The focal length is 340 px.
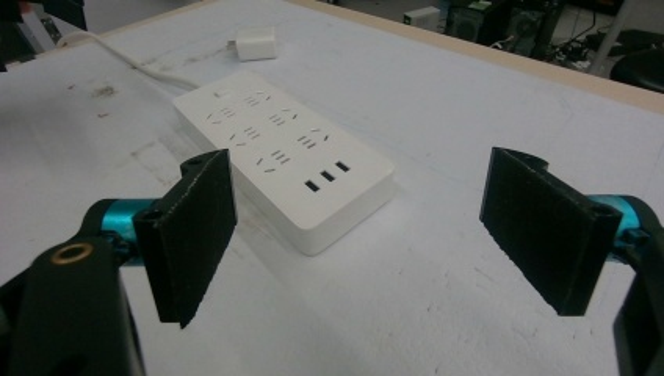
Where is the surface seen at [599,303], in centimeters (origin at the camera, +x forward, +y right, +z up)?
(19.6, 15.5, -6.7)

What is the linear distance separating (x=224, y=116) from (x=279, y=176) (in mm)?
97

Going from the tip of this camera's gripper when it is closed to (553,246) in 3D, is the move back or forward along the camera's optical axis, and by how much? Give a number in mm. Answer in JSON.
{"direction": "back", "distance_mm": 29}

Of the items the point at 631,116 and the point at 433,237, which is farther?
the point at 631,116

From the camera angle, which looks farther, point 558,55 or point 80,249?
point 558,55

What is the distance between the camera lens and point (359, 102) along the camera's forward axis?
0.36 meters

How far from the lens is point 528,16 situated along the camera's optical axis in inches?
59.87

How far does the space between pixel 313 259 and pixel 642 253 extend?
0.18 m

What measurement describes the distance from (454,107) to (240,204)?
0.752ft

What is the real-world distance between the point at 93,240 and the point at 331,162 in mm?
188

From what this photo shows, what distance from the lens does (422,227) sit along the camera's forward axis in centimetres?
24.0

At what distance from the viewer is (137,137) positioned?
0.34 metres

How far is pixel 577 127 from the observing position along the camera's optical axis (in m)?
0.31

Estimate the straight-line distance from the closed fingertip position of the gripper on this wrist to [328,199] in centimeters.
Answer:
11.1

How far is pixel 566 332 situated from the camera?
185 mm

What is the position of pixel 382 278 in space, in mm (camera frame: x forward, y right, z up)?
(214, 32, -57)

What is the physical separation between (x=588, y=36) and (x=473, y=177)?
201.4cm

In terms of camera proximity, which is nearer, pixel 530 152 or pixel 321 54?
pixel 530 152

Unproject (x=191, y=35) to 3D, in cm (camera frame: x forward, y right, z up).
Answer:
(51.2, -21.1, 23.0)

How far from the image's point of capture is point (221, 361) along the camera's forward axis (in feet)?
0.61

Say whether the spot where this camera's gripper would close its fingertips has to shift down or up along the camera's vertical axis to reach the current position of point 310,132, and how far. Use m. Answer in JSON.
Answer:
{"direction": "up", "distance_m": 0.051}

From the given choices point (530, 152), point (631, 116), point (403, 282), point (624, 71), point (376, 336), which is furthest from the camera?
point (624, 71)

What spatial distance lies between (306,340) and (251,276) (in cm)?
5.6

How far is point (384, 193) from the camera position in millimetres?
246

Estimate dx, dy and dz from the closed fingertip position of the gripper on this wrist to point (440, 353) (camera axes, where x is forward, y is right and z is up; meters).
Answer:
(0.070, 0.050, -0.083)

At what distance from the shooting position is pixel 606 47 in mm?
1369

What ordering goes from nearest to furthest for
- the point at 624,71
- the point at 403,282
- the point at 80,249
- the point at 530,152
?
the point at 80,249
the point at 403,282
the point at 530,152
the point at 624,71
